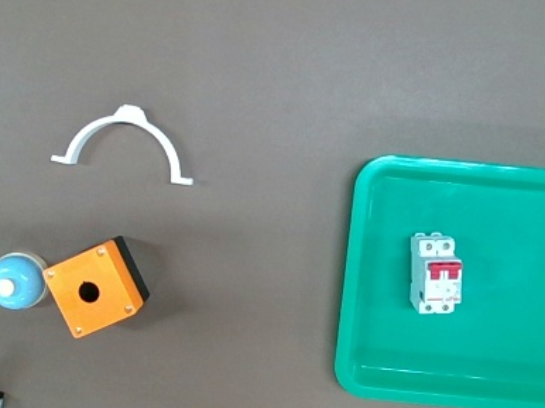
Input: Is the breaker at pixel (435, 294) less than 30 mm wide?
Output: no
Input: Right or left: which way would the breaker need to move to be horizontally centred in the frame?
Output: left
